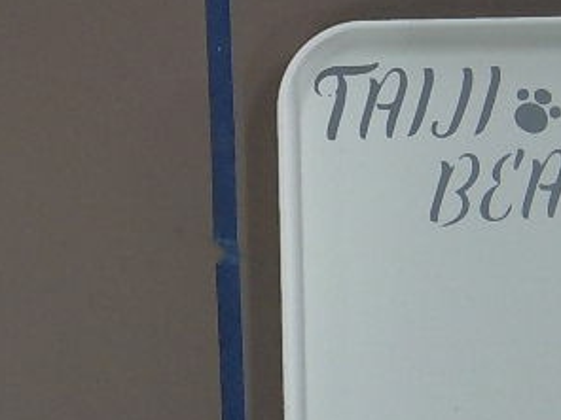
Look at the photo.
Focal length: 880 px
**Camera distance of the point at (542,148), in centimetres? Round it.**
38 centimetres.

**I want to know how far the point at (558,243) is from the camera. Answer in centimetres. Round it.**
39 centimetres.

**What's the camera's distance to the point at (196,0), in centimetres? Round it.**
35 centimetres.

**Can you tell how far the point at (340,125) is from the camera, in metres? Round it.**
0.37 metres.

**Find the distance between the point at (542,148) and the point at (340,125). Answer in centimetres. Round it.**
9 centimetres.

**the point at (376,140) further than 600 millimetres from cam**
Nope.

